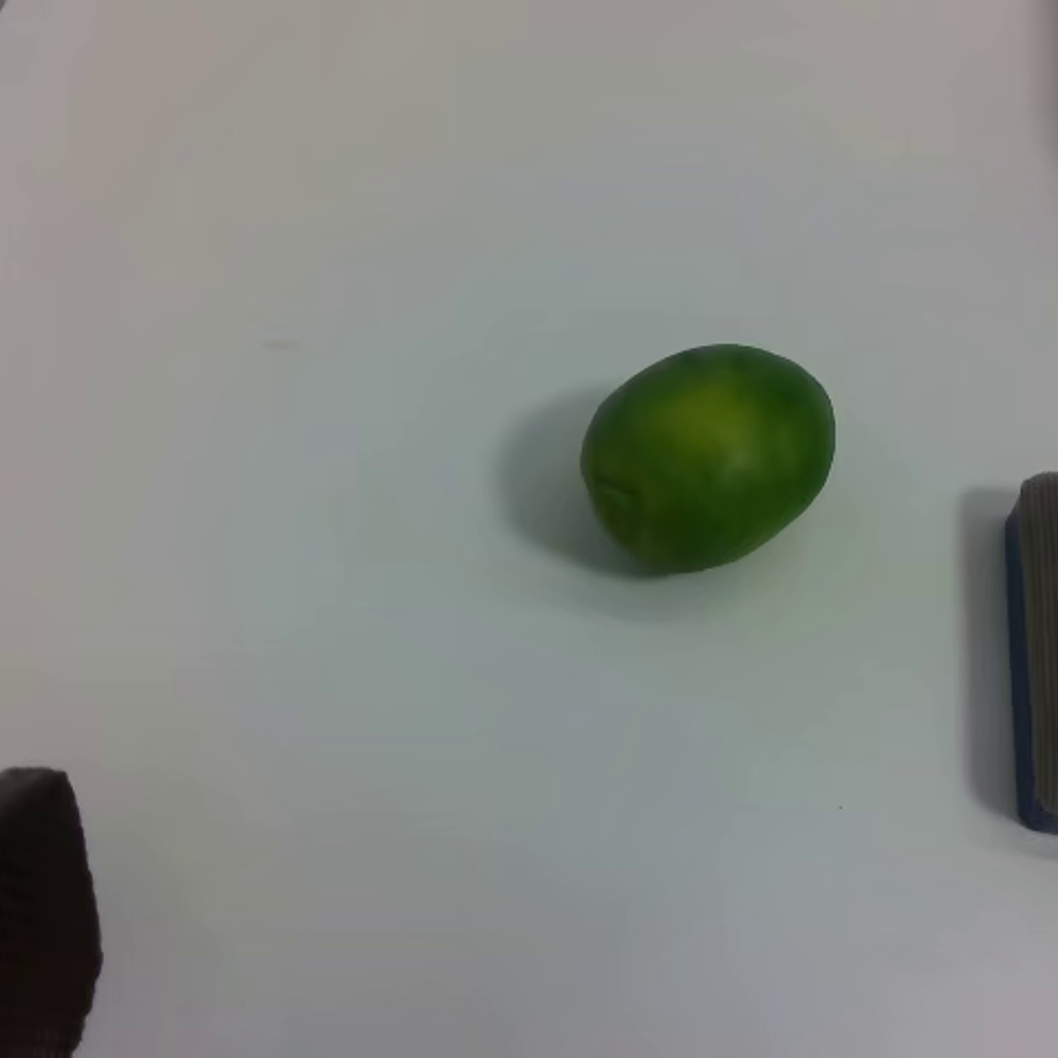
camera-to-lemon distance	281 millimetres
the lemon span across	56 millimetres
